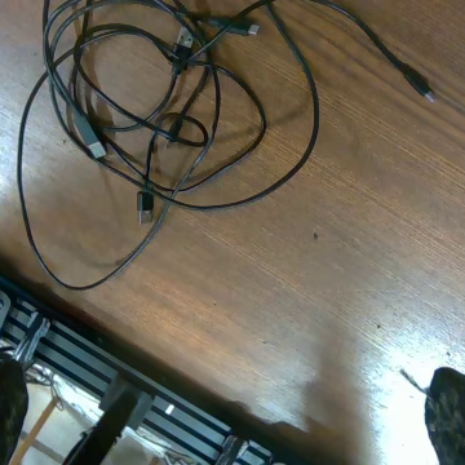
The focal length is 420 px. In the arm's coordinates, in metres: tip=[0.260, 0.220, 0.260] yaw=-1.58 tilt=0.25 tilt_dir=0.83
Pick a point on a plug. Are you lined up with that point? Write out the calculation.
Plug: at (144, 195)
Going straight down, the gripper lands at: (293, 191)
Error right in the picture ~ -0.131 m
Error up in the picture ~ -0.008 m
Picture right, in the arm's axes = (cos(yaw), sin(yaw)) = (cos(-1.58), sin(-1.58)) = (-0.009, -1.000)
Picture up, in the arm's axes = (-sin(yaw), cos(yaw)) = (1.000, -0.009)
Move = error right * picture right + error up * picture up = -0.131 * (-0.009, -1.000) + (-0.008) * (1.000, -0.009) = (-0.007, 0.131) m
New position = tip + move = (0.260, 0.220) + (-0.007, 0.131) = (0.253, 0.351) m
Distance to move = sqrt((-0.007)**2 + 0.131**2) = 0.131 m
Lined up (within 0.02 m)? 0.131 >= 0.02, so no
